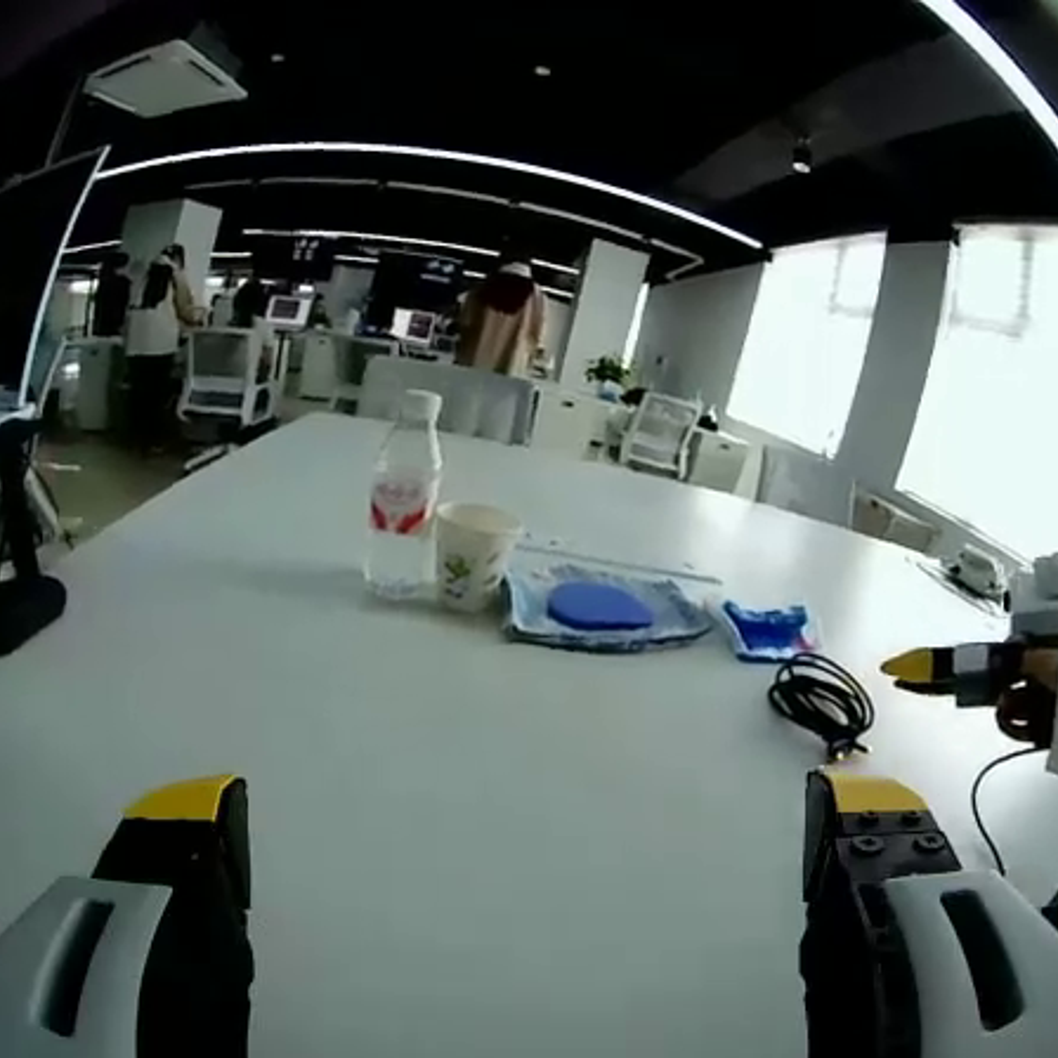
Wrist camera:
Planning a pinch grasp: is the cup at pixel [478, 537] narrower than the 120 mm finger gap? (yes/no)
yes
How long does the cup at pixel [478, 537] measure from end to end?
95 mm
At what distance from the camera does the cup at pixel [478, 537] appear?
399 mm
